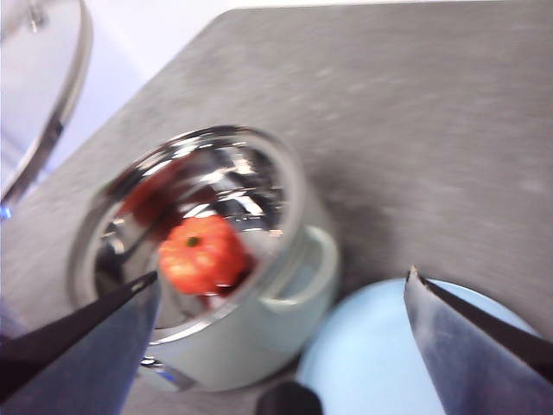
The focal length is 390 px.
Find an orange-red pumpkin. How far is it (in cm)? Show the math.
Position in the image: (203, 252)
Edge pixels: (169, 281), (237, 235)
Apparent size = sqrt((237 - 169)^2 + (281 - 235)^2) = 82 px
True size: about 7.5 cm
Distance from the camera = focal length * true size / apparent size = 390 * 7.5 / 82 = 35.7 cm
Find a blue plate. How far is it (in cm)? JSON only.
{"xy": [371, 364], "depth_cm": 34.5}
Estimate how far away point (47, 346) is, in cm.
8.0
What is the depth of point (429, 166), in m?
0.452
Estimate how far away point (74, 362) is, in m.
0.083
